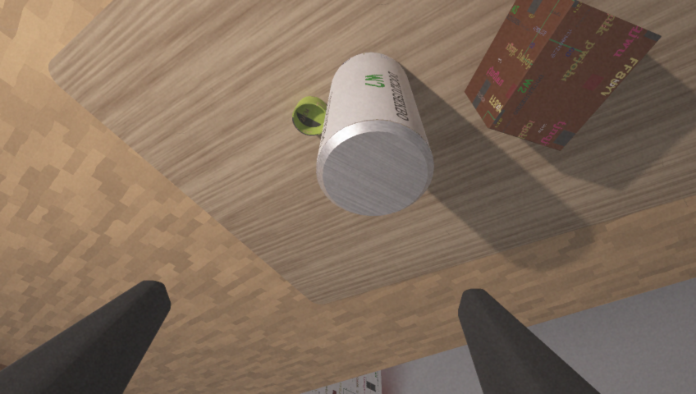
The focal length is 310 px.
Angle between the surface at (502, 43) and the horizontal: 90 deg
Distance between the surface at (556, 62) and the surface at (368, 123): 125 mm
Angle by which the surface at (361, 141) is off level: 0 deg
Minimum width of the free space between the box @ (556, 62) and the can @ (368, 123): 46 mm
